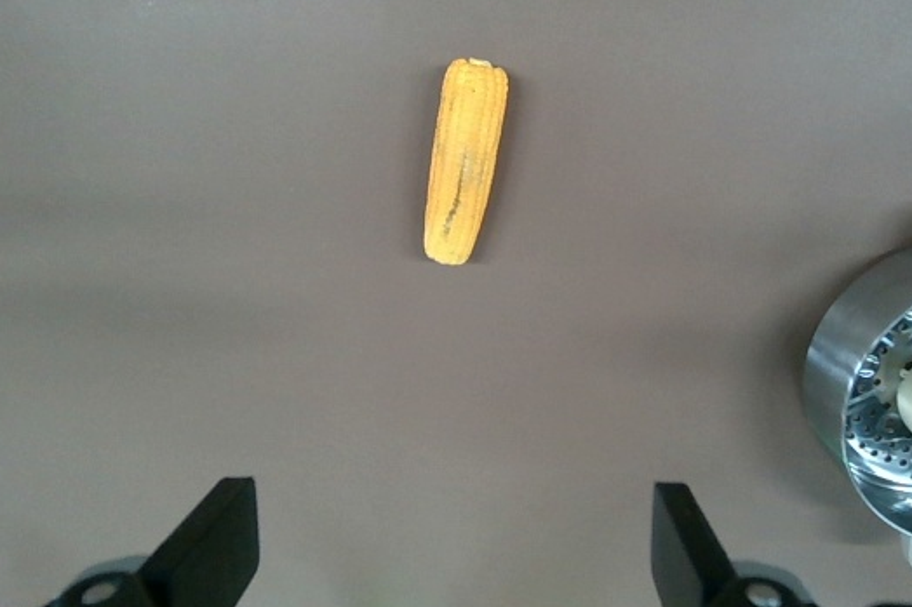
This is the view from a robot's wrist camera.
> Before I go further, how long is the corn, in millimeters?
155 millimeters.
> What's the actual width across the corn, in millimeters?
49 millimeters.
> Tell me the distance between the camera and the steamer pot. Measure in millimeters.
595 millimeters.
